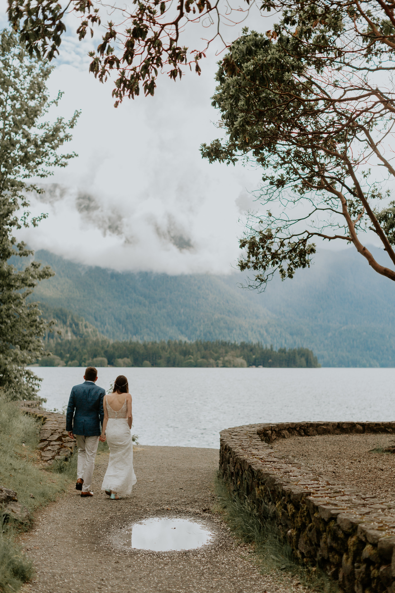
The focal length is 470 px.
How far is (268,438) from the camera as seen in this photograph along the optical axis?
12266mm

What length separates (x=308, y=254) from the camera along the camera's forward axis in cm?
1334

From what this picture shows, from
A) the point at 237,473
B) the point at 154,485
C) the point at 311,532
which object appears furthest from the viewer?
the point at 154,485

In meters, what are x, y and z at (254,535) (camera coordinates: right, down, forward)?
(0.70, 2.93, 5.81)

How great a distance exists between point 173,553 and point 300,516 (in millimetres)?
1591

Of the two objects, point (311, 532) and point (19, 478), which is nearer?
point (311, 532)

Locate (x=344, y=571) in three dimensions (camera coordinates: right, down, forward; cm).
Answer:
(126, 236, 406)

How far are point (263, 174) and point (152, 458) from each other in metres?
8.27

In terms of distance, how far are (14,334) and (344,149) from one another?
1408cm

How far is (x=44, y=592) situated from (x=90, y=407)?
402 centimetres

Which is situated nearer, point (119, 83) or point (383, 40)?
point (119, 83)

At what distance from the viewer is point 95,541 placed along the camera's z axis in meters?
5.81

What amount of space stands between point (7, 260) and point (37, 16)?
48.3ft

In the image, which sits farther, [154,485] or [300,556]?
[154,485]

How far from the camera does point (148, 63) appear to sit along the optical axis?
5754mm

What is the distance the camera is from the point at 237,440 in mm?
9188

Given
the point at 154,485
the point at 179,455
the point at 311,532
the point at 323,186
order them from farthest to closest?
the point at 179,455 > the point at 323,186 > the point at 154,485 > the point at 311,532

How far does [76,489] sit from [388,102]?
864 centimetres

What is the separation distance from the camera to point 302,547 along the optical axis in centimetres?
484

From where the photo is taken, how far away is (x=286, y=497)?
5250 millimetres

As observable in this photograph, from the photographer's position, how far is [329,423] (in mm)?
14258

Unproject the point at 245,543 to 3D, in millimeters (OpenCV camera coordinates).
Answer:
(590, 3049, 5832)

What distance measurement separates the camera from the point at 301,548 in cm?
487
